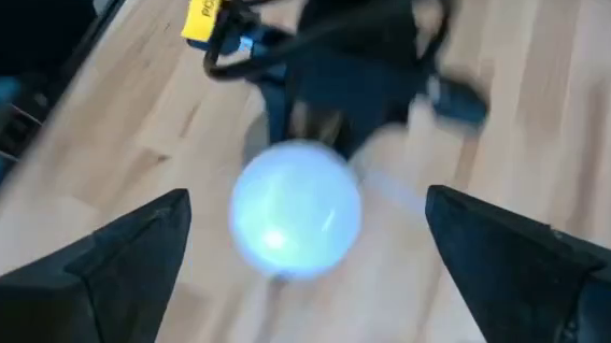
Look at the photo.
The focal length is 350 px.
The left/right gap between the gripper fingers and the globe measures 0.004 m to the left.
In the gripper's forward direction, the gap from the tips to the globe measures 0.027 m.
